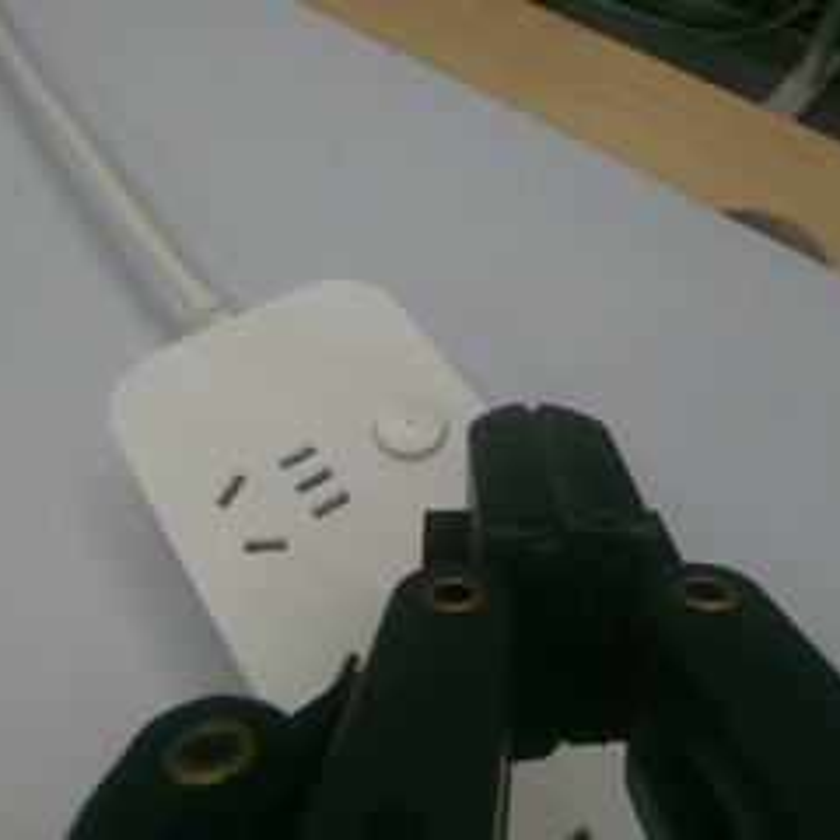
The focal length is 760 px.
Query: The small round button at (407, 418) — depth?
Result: approximately 15.4 centimeters
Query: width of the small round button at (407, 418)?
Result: approximately 1.4 centimeters
